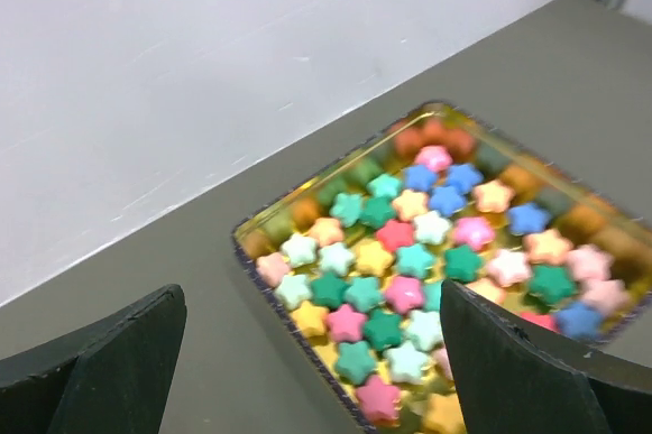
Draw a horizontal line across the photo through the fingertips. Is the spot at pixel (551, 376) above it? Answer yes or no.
No
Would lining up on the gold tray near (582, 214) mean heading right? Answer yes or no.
Yes
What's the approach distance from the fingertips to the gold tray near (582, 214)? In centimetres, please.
9.0 cm
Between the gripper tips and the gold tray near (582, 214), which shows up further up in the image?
The gold tray near (582, 214)
